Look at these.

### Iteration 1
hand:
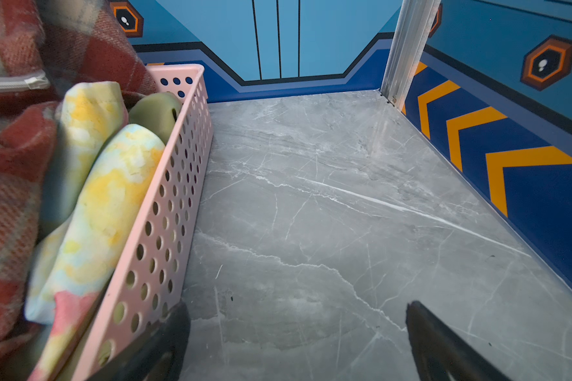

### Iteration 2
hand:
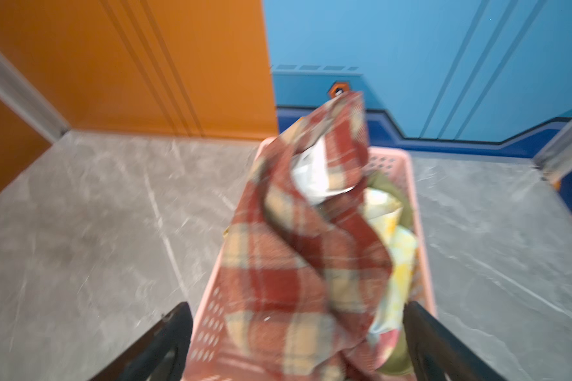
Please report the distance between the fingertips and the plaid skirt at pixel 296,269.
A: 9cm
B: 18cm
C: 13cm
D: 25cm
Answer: C
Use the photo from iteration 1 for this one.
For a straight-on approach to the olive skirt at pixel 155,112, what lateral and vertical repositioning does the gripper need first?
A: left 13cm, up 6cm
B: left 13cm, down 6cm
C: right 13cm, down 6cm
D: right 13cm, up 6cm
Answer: A
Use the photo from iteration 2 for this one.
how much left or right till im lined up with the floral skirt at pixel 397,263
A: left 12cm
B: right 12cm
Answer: B
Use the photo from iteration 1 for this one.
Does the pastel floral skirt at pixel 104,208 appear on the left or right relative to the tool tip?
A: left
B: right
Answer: A
